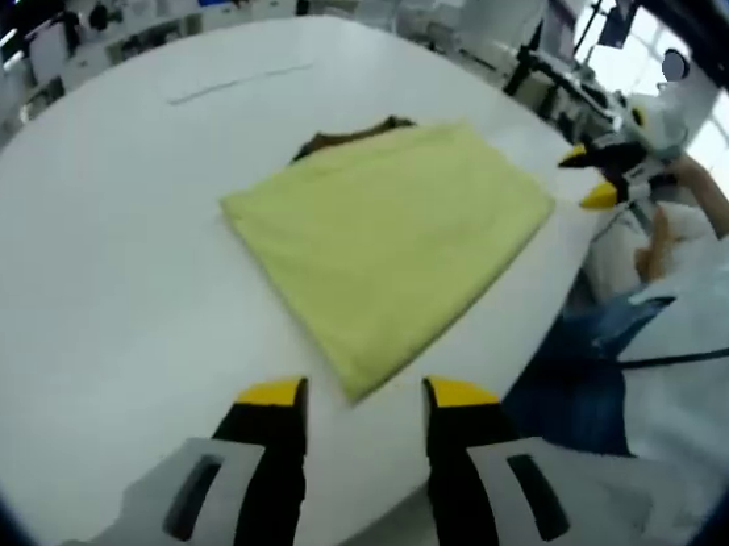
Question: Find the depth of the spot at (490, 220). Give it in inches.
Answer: 11.2 in

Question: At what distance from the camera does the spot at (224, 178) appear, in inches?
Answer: 9.8 in

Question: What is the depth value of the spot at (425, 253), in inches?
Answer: 9.6 in

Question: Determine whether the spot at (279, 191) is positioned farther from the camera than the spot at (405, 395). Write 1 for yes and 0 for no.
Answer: 1

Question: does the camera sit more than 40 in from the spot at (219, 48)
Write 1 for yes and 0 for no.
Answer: 0

